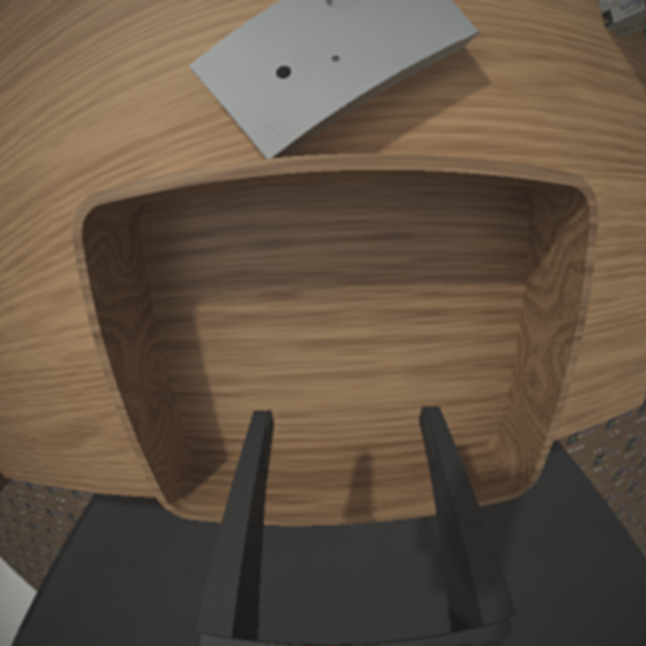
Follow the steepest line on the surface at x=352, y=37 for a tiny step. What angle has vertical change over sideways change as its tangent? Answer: 0 deg
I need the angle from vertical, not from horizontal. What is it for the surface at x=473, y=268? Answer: 90 deg
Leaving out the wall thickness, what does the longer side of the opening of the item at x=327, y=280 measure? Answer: 10.0 in
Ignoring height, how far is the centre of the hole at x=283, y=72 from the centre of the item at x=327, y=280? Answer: 6.5 in
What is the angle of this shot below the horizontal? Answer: 70 deg
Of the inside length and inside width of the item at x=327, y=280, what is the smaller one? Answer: 7.9 in
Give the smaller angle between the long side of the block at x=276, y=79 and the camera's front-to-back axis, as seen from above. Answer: 50 deg
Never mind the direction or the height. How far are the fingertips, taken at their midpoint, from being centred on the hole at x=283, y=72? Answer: 6.5 in
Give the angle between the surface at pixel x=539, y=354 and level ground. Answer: 90 deg
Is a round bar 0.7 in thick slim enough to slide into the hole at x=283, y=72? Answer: Nope
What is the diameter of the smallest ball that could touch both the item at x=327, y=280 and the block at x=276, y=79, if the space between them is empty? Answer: 0.2 in
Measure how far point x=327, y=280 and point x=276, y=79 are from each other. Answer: 4.8 in
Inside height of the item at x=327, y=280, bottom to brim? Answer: 2.4 in
